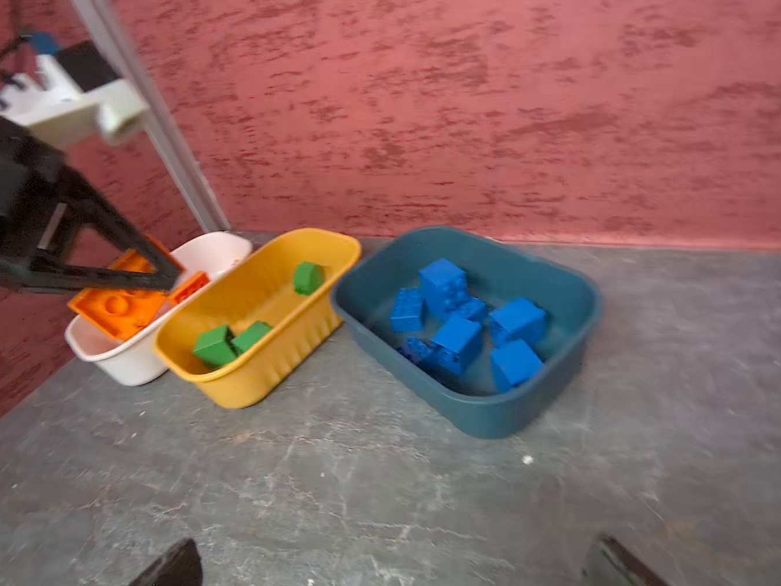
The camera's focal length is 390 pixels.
> Tapping the blue lego at (516, 364) on its right edge sends it which way, toward the centre or away from the centre of the image? Return JSON.
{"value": "toward the centre"}
> If the blue lego at (516, 364) were knocked straight sideways toward the closer of the photo's left and right edges, which edge would it head for, right or left? Return JSON.
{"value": "right"}
